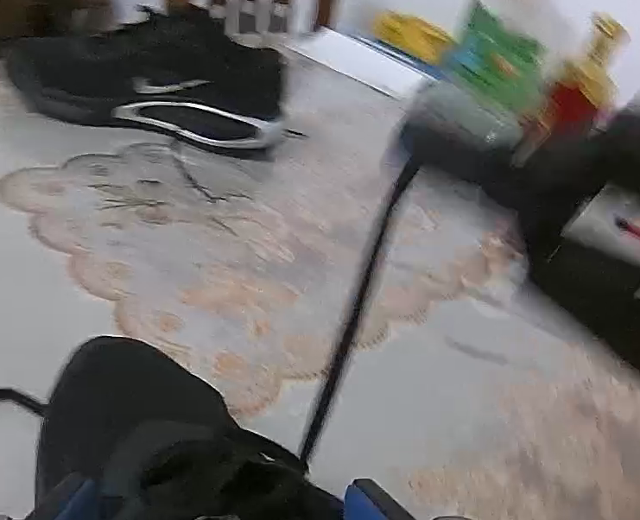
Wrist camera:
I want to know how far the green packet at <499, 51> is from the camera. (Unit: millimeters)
1089mm.
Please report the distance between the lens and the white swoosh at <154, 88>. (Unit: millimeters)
578mm.
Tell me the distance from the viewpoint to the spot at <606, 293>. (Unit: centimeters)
19.5cm.
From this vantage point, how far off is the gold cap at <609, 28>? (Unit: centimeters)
72.6cm.
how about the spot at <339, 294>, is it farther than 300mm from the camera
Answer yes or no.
Yes.
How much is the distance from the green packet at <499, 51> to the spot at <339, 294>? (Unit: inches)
30.8in.
